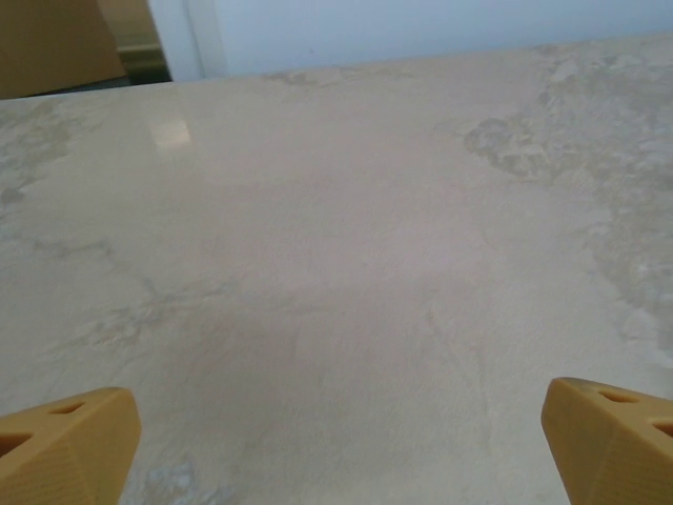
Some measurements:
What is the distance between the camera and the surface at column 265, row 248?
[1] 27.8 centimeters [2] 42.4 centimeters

[1]

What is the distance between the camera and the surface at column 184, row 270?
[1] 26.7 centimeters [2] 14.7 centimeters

[1]

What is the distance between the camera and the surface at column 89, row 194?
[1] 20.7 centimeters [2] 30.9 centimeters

[2]

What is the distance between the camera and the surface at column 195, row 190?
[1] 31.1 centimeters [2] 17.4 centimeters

[1]

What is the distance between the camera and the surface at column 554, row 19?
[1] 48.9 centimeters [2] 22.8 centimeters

[1]

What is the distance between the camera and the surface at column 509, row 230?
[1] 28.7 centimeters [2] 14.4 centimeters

[1]

